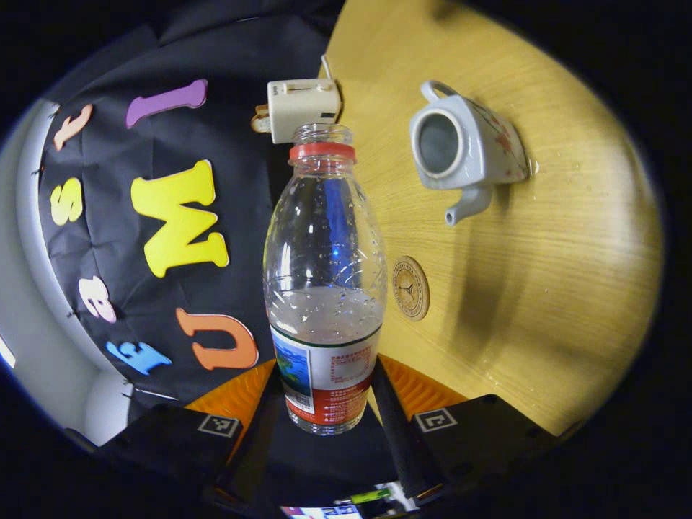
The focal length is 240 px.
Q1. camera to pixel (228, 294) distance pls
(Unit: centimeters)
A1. 62.3 cm

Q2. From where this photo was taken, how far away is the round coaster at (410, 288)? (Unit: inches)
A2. 12.5 in

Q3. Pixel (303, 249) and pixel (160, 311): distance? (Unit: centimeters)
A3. 85.7 cm

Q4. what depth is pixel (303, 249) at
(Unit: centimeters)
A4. 9.0 cm

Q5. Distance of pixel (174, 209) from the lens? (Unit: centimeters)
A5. 51.8 cm

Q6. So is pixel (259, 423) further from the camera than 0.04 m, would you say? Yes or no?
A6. yes

